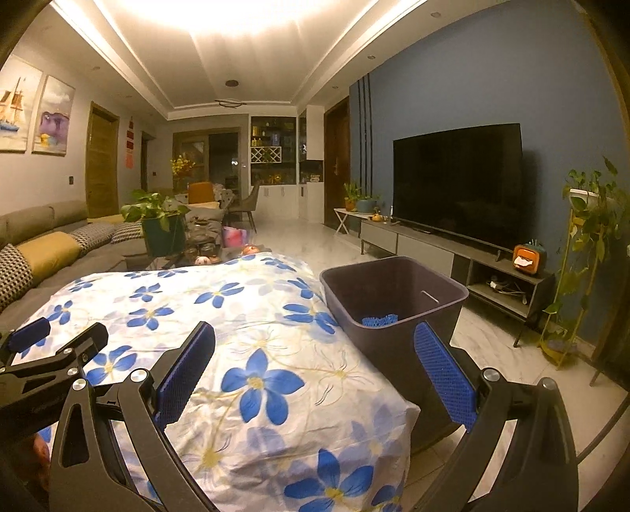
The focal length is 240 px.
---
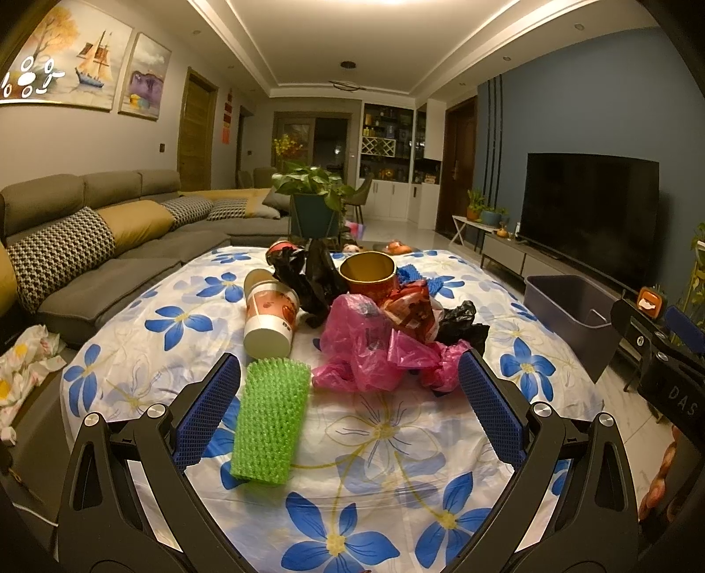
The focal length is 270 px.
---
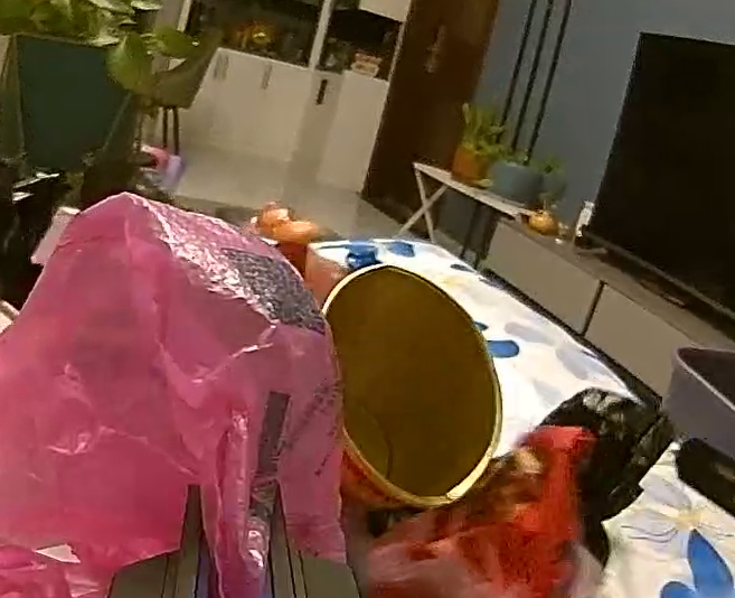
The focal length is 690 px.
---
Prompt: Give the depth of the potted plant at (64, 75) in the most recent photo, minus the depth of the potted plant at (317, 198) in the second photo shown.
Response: -15.7 cm.

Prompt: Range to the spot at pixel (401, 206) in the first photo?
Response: 230.7 cm.

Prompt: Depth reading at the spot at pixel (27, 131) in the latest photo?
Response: 68.7 cm.

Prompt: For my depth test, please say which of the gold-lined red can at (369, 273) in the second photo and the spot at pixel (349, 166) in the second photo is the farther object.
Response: The spot at pixel (349, 166) in the second photo.

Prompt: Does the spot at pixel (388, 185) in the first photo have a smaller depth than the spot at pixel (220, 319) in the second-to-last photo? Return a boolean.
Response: False

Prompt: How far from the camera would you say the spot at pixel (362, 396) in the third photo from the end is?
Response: 22.4 cm.

